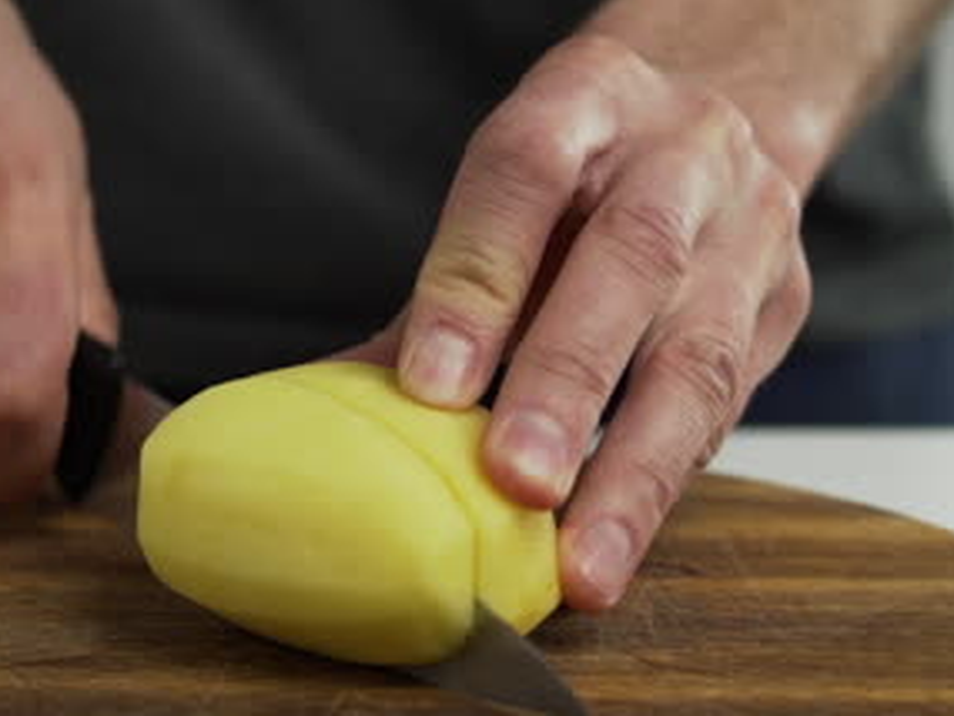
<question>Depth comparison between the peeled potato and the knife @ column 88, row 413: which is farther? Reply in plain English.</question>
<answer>Depth comparison of the peeled potato and the knife @ column 88, row 413: the farther is the knife.</answer>
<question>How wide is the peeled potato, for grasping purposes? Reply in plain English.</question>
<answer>The physical width of the peeled potato comes out to 2.4 inches.</answer>
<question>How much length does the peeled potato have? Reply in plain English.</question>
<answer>The longest side of the peeled potato is approximately 3.5 inches.</answer>
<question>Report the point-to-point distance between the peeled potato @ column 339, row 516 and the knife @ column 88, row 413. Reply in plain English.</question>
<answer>The Euclidean distance from the peeled potato @ column 339, row 516 to the knife @ column 88, row 413 measures 4.7 inches.</answer>
